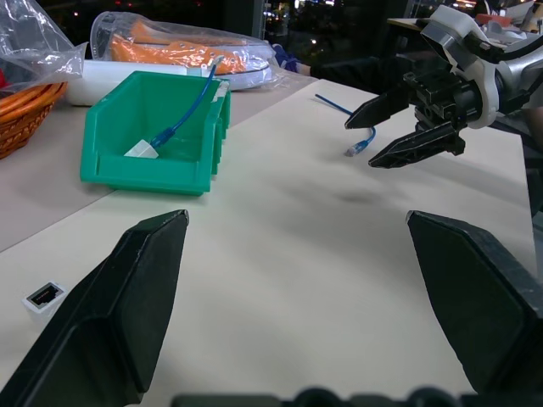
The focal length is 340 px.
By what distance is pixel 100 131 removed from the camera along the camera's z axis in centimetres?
31.2

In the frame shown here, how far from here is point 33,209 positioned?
29.9 cm

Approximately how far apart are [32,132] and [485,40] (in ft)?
1.51

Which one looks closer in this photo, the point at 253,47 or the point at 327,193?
the point at 327,193

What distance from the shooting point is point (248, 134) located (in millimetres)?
473

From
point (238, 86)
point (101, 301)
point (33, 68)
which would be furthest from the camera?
point (238, 86)

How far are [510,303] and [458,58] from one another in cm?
29.1

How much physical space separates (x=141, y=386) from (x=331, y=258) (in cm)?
23.7

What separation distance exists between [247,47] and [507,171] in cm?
46.6

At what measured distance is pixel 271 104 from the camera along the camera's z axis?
580 mm

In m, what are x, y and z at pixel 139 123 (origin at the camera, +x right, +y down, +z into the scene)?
(-0.156, -0.094, 0.391)

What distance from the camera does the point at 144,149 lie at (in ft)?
1.12

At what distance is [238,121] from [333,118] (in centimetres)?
16.1

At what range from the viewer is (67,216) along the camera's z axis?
0.972ft

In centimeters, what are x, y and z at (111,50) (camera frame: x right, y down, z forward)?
(-25.8, -24.6, 53.0)

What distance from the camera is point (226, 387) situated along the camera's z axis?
0.20m

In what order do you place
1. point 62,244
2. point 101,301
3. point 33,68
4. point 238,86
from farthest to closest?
point 238,86 > point 33,68 > point 62,244 > point 101,301

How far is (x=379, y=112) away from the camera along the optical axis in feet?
1.16

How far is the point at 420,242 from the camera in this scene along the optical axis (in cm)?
9.6

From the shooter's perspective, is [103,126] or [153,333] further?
[103,126]

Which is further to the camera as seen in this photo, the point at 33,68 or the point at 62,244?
the point at 33,68

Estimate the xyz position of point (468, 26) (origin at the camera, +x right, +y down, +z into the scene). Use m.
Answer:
(0.165, -0.148, 0.277)

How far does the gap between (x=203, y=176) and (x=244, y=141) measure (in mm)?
158
